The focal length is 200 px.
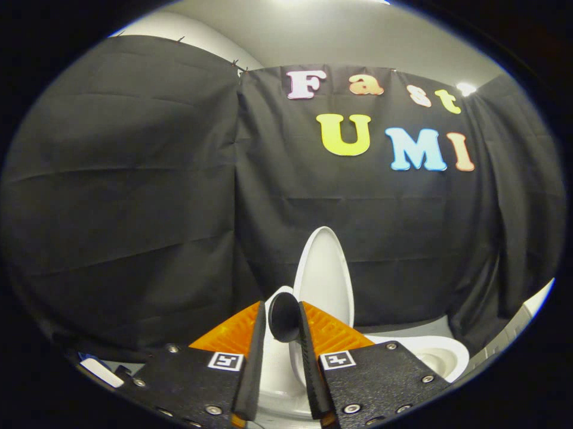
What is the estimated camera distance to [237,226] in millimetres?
1111

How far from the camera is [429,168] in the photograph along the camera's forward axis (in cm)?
92.7

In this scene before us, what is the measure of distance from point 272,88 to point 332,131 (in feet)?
1.91

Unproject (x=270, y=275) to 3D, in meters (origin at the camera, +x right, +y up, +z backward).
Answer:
(-0.094, -0.416, -1.108)

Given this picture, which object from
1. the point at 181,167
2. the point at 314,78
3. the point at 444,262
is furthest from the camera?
the point at 314,78

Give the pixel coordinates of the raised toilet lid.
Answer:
(324, 273)

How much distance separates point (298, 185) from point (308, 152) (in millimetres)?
235

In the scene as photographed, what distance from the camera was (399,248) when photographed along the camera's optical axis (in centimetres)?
96.0

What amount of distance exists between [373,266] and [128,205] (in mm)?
1214

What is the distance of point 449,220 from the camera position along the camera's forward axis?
34.90 inches

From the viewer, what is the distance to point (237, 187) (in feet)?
3.59

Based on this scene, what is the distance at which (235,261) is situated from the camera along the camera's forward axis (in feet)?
3.46

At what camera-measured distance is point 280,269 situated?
1.09 m

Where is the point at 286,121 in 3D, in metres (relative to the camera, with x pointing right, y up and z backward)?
(-0.001, 0.657, -1.083)

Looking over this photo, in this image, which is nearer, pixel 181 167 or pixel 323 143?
pixel 181 167

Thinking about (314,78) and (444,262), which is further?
(314,78)

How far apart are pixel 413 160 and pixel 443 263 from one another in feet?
2.46

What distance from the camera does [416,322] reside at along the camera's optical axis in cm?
88.4

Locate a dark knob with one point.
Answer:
(283, 316)
